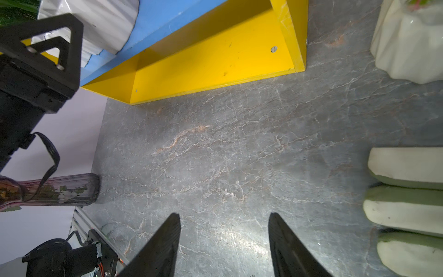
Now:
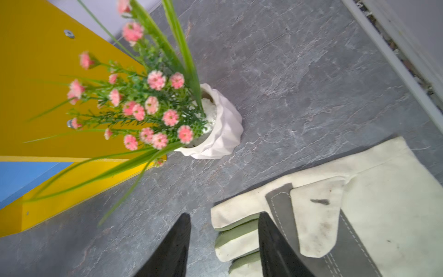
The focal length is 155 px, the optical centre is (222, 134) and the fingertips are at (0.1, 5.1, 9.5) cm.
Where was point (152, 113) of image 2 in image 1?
out of view
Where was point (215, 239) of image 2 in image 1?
[364, 189]
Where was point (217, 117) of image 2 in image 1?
out of view
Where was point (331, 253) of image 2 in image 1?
out of view
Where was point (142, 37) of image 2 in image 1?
out of view
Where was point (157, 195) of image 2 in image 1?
[276, 110]
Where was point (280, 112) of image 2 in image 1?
out of view
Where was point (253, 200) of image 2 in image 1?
out of view
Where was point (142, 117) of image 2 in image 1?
out of view
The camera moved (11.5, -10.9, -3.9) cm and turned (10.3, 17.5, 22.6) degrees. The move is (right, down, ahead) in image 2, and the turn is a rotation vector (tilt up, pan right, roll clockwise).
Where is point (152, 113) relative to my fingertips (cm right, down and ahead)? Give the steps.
Same point in image 1: out of view, so can't triangulate
Depth ≈ 10.0 cm
Right of the camera = (x − centre x) × depth ÷ focal length = (152 − 222) × 10.0 ÷ 155 = -4.5 cm
Down from the camera = (y − centre y) × depth ÷ focal length = (113 − 134) × 10.0 ÷ 155 = -1.4 cm
From the fingertips = (right, down, depth) − fingertips = (-4.5, -1.4, 10.0) − (0.1, 5.1, 9.5) = (-4.6, -6.5, 0.5) cm
Between the fingers? no
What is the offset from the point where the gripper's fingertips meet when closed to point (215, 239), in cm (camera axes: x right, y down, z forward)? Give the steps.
Same point in image 1: (364, 189)
Lens distortion: small
With the camera's turn undone = (364, 189) rotated by (-10.3, -17.5, -22.6) degrees = (311, 164)
Disparity in x = 311 − 215 = 96 px
Pixels from centre = 311 − 222 = 89 px
Depth = (focal length × move right − pixels from centre × move ahead) ÷ disparity = (155 × 11.5 − 89 × (-3.9)) ÷ 96 = (1782.5 − (-347.1)) ÷ 96 = 2129.6 ÷ 96 = 22.2 cm
Right of the camera ≈ -1.0 cm
Down from the camera ≈ 14.0 cm
From the fingertips = (right, down, depth) − fingertips = (-1.0, 14.0, 22.2) − (0.1, 5.1, 9.5) = (-1.1, 8.9, 12.7) cm
Between the fingers? no
